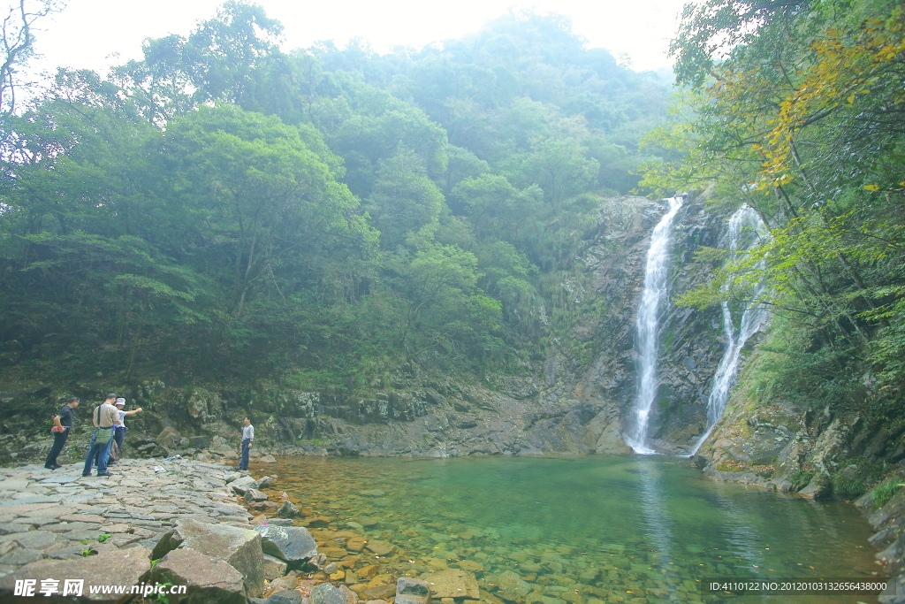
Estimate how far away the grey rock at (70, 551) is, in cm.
343.4
